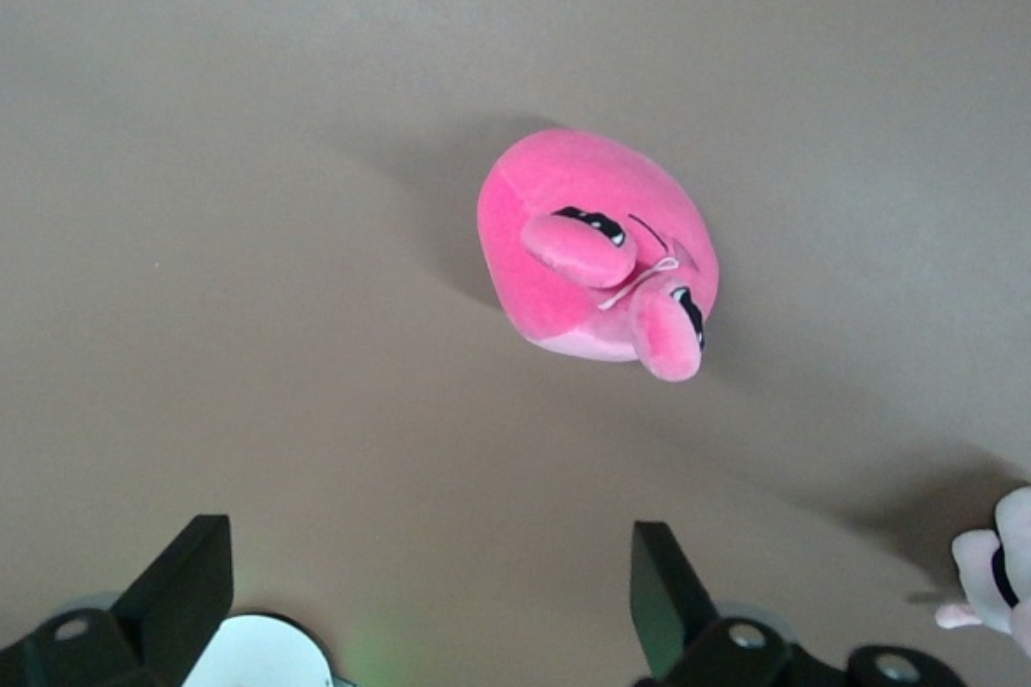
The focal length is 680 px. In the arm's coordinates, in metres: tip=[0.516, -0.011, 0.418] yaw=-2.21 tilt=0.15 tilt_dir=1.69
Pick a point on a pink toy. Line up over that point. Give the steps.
Pink toy: at (597, 246)
Where the gripper would land: (508, 314)
Error right in the image ≈ 0.051 m
Error up in the image ≈ 0.055 m
Image right, in the arm's axes = (cos(yaw), sin(yaw)) = (cos(-2.21), sin(-2.21)) = (-0.597, -0.803)
Image up, in the arm's axes = (-sin(yaw), cos(yaw)) = (0.803, -0.597)
Move = error right × image right + error up × image up = 0.051 × (-0.597, -0.803) + 0.055 × (0.803, -0.597) = (0.014, -0.074) m
New position = tip + move = (0.516, -0.011) + (0.014, -0.074) = (0.530, -0.085) m
Distance to move = √(0.014² + (-0.074)²) = 0.075 m
Lined up already (within 0.02 m)? 0.075 ≥ 0.02, so no
